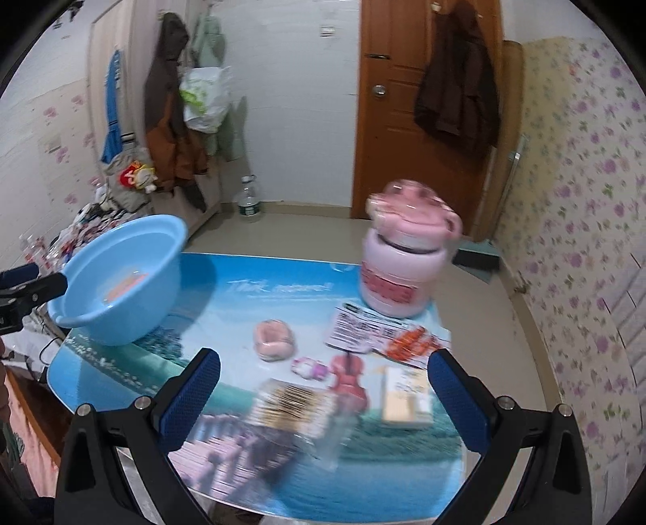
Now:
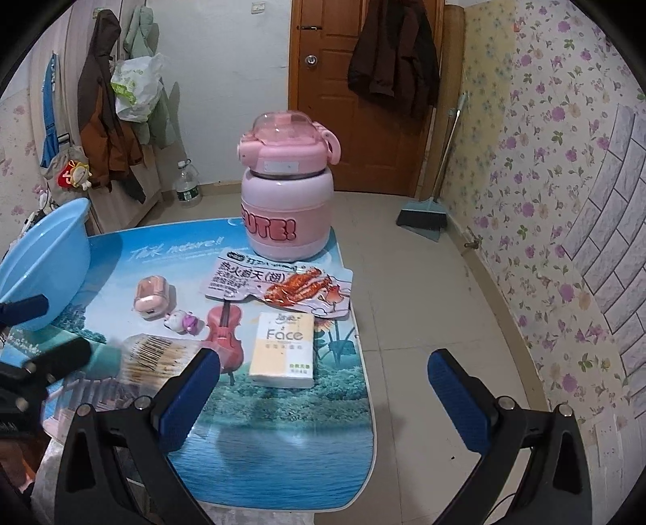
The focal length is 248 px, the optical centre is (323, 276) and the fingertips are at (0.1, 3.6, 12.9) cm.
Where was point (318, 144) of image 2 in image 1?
[443, 224]
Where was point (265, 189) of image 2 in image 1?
[396, 258]
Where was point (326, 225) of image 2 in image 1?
[430, 289]
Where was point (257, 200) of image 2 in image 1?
[388, 267]
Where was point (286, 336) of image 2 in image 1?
[411, 389]
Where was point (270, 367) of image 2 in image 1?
[401, 414]
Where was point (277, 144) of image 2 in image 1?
[413, 221]
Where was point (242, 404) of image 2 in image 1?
[369, 442]
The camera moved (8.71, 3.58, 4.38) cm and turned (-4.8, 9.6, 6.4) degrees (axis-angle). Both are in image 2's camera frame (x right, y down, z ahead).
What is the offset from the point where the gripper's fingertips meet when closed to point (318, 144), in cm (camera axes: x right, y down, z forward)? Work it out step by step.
Same point in image 1: (443, 224)
Lens distortion: too large to triangulate
Estimated depth ≈ 21.0 cm
Right of the camera ≈ -0.5 cm
Down from the camera ≈ -12.4 cm
Offset = (right, down, depth) - fingertips = (-0.5, -12.4, 21.0) - (0.1, 3.6, 12.9) = (-0.6, -16.0, 8.1) cm
Between the fingers? no
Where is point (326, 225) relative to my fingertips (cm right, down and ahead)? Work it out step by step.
Same point in image 1: (430, 289)
Lens distortion: too large to triangulate
Estimated depth ≈ 27.2 cm
Right of the camera = (x - centre x) × depth / focal length = (326 - 323) × 27.2 / 248 = 0.3 cm
Down from the camera = (y - centre y) × depth / focal length = (225 - 276) × 27.2 / 248 = -5.6 cm
Offset = (right, down, depth) - fingertips = (0.3, -5.6, 27.2) - (0.1, 3.6, 12.9) = (0.2, -9.2, 14.3) cm
Between the fingers? no
